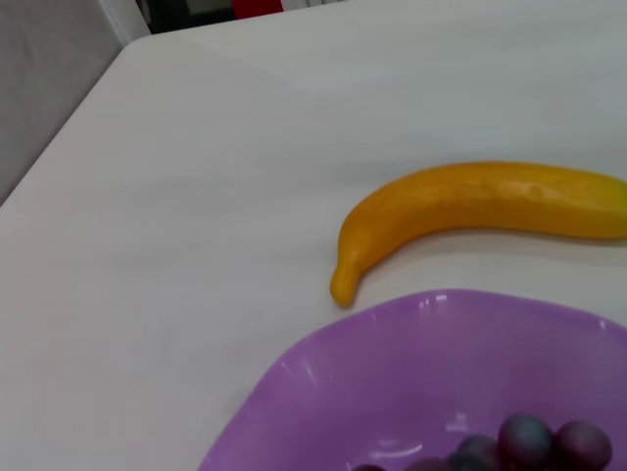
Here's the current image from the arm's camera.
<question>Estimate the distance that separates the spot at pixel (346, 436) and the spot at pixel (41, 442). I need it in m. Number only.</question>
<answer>0.194</answer>
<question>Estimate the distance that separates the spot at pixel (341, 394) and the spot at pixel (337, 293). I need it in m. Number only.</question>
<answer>0.078</answer>
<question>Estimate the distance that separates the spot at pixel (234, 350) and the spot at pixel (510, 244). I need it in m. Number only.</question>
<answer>0.181</answer>
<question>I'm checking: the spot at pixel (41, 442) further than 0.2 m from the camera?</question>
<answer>Yes</answer>
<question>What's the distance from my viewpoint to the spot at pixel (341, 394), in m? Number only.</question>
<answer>0.283</answer>
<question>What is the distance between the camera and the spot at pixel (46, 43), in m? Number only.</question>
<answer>0.617</answer>
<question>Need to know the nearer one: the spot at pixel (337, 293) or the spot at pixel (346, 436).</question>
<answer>spot at pixel (346, 436)</answer>
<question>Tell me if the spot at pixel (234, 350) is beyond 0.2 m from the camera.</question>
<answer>Yes</answer>
